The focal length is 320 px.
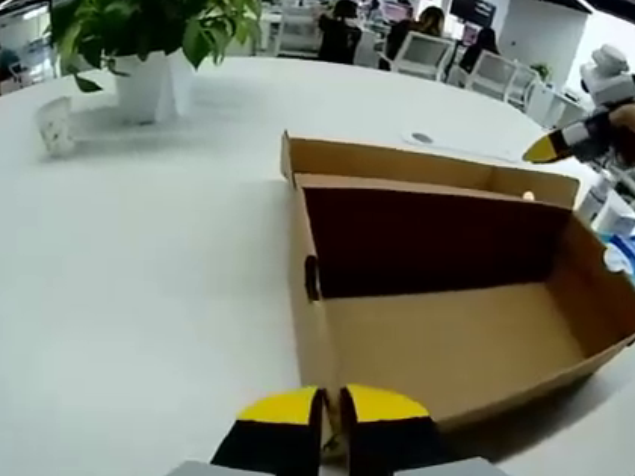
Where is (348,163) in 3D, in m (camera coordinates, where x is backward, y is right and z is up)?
(-0.361, 0.035, 0.086)

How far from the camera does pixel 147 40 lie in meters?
0.330

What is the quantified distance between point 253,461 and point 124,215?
1.020 ft

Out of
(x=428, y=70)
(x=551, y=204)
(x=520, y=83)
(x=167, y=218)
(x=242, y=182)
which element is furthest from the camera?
(x=520, y=83)

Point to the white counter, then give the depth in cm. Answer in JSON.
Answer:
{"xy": [67, 325], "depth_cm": 19.5}

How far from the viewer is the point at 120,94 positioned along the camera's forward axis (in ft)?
1.374

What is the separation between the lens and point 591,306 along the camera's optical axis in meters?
0.225

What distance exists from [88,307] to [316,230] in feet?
0.660

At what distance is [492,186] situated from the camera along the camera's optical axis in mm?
395

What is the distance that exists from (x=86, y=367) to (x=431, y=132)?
2.108ft

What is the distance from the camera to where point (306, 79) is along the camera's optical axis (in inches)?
29.18

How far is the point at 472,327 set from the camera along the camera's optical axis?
235 millimetres

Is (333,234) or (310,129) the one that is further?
(310,129)

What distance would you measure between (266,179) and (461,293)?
25.0 cm

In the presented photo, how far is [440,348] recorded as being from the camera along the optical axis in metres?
0.215

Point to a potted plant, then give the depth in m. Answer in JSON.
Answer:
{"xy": [151, 23], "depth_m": 0.315}

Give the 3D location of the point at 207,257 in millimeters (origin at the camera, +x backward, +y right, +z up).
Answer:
(-271, -97, -17)

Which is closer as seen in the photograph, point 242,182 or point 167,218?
point 167,218

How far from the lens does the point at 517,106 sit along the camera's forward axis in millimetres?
3126
